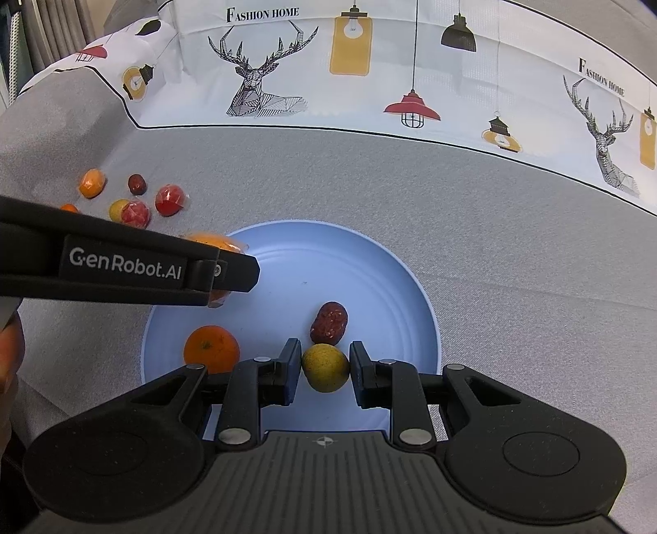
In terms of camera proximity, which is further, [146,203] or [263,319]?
[146,203]

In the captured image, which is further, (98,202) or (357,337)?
(98,202)

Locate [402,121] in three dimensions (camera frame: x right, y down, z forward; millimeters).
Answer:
(105, -210, 374)

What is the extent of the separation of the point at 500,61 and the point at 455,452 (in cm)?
52.7

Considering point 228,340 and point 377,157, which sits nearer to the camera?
point 228,340

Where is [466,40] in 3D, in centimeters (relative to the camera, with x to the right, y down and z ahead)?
(21.5, -35.9, 33.1)

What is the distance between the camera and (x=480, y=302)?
224 millimetres

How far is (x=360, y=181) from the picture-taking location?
309 millimetres

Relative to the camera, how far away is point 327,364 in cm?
12.9

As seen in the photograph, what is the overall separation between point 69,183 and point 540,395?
22.05 inches

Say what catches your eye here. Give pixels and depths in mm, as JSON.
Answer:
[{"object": "dark red date", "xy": [329, 323], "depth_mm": 198}, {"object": "yellow fruit", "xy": [325, 368], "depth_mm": 128}, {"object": "orange fruit", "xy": [91, 183], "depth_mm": 303}, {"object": "bare orange", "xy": [212, 349], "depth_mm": 175}, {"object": "plate", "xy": [370, 271], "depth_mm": 229}]

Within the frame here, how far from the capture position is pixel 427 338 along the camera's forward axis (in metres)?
0.191

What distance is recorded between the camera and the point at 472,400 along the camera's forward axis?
6.8 cm

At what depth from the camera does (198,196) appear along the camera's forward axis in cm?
30.2

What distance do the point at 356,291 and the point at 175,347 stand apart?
0.457 ft

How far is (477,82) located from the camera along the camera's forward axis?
0.357m

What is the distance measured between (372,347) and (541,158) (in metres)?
0.384

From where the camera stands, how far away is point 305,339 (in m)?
0.210
